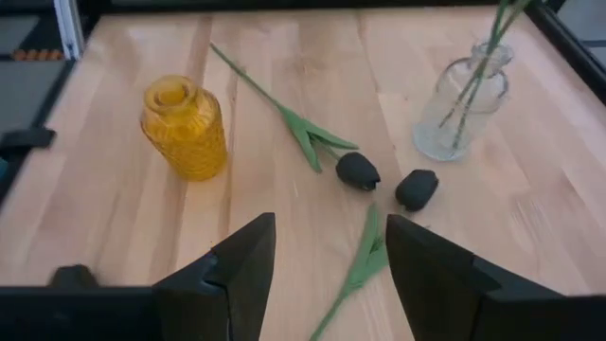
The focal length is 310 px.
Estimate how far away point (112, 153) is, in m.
0.345
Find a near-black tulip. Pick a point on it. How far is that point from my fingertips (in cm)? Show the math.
Where the fingertips would meet: at (334, 224), depth ≈ 10.9 cm
Near-black tulip: at (356, 170), depth ≈ 30.1 cm
Ahead = object depth - fingertip depth = 30.1 - 10.9 = 19.2 cm
Right of the fingertips ≈ 4.0 cm
Down from the fingertips ≈ -1.9 cm
Straight-line distance = √(ahead² + right² + down²) = √(19.2² + 4.0² + (-1.9)²) = 19.7 cm
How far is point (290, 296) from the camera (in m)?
0.265
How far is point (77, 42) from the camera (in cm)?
43.6
